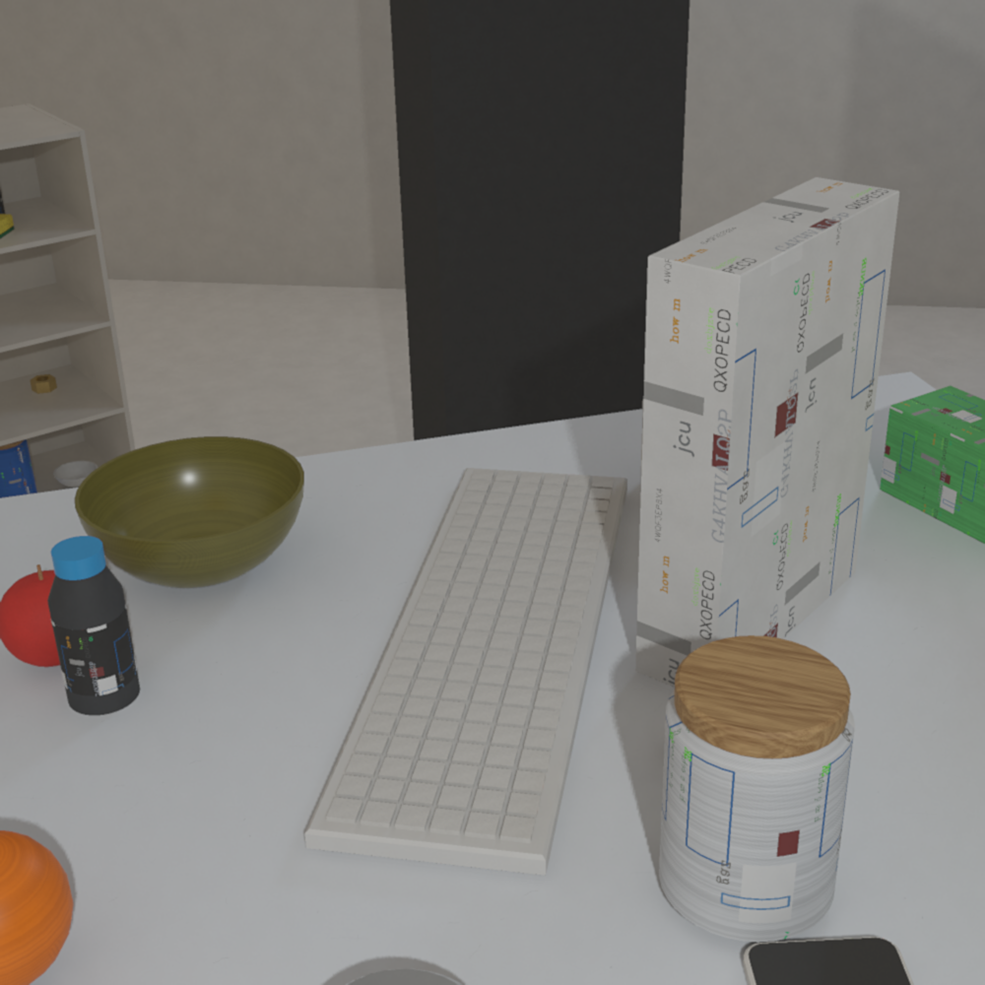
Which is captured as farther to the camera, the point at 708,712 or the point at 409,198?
the point at 409,198

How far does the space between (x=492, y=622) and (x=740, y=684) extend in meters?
0.280

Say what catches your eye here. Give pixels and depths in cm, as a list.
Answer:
- jar [755,787]: 63.1 cm
- box [758,416]: 78.9 cm

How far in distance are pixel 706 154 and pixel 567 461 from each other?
264.6 centimetres

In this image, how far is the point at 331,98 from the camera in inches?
145.48

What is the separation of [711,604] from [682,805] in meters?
0.185

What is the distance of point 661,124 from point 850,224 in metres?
1.086

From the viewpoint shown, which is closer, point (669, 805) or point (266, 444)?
point (669, 805)

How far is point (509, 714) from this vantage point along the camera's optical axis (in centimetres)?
82.1

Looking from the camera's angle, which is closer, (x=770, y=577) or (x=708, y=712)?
(x=708, y=712)

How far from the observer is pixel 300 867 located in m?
0.736

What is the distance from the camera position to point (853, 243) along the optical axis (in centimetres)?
82.4

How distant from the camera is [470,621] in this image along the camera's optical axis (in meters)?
0.911

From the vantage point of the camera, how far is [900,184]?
11.695 ft

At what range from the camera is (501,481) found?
108.8cm

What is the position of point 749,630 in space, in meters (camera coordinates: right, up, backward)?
(0.160, -0.086, -0.865)

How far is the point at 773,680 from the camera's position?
25.89 inches

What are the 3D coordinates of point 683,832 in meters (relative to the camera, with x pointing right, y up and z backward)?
(0.092, -0.164, -0.669)
